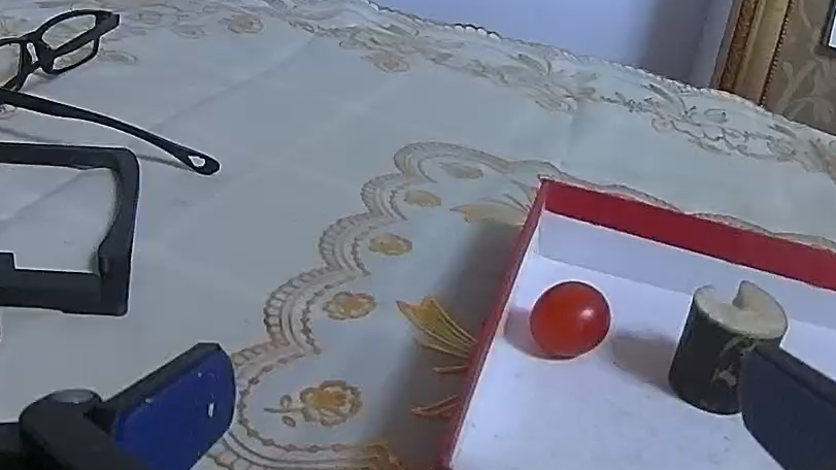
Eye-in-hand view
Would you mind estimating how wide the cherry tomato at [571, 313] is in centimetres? 2.8
